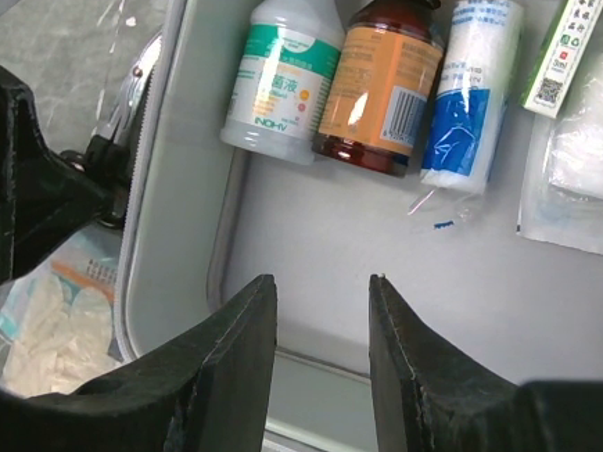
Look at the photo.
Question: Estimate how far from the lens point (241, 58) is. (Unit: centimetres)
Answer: 25.7 centimetres

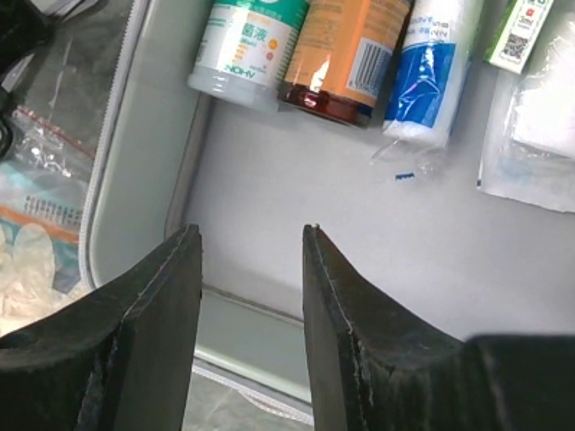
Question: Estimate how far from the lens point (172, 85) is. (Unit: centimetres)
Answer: 26.0 centimetres

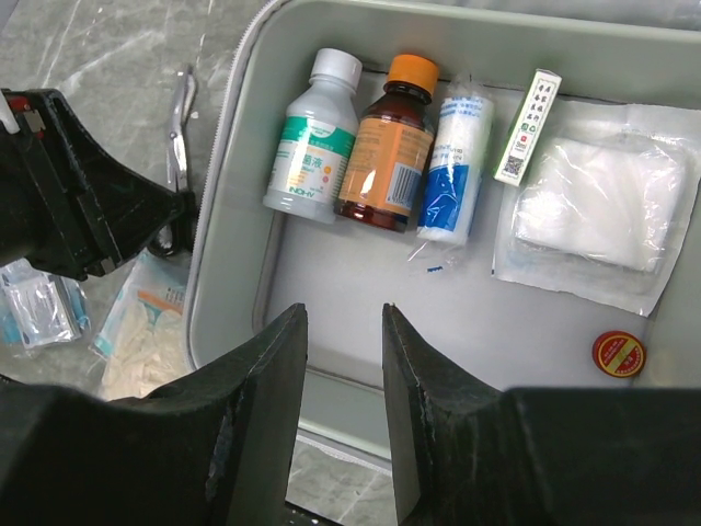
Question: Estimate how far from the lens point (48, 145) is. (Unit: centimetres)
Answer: 20.7 centimetres

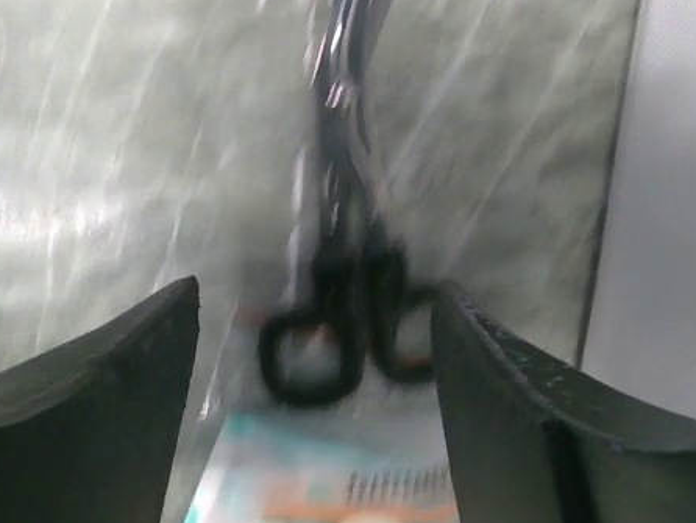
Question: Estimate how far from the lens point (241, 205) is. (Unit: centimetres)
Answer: 17.0 centimetres

